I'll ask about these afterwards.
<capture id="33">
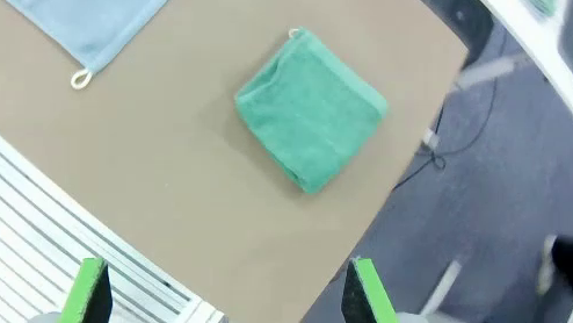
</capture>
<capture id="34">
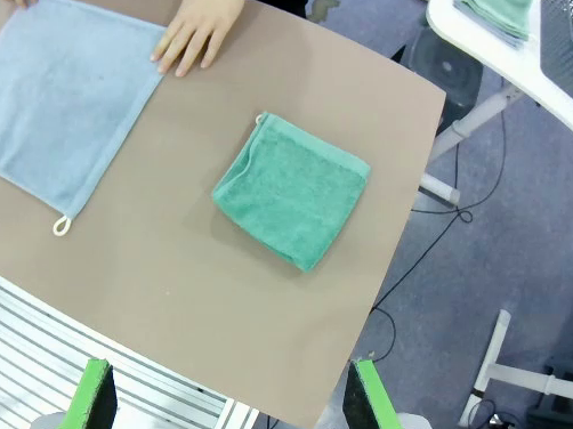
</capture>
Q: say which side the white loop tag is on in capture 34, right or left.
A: left
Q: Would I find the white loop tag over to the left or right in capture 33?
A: left
